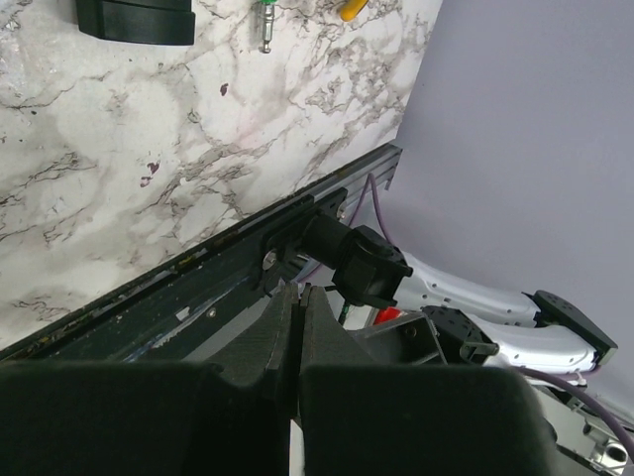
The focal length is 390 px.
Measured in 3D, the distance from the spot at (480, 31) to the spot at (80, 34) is 23 inches.
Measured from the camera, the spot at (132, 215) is 11 inches away.
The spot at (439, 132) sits 27 inches from the camera.
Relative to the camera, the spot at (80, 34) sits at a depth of 8 inches.
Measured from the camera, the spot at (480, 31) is 23 inches away.
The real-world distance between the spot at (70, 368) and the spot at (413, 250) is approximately 32 inches.
